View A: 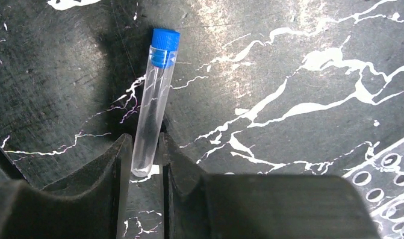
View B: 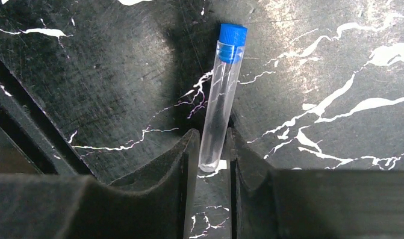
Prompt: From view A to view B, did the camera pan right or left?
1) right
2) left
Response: 2) left

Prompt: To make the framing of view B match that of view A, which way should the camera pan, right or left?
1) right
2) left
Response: 1) right

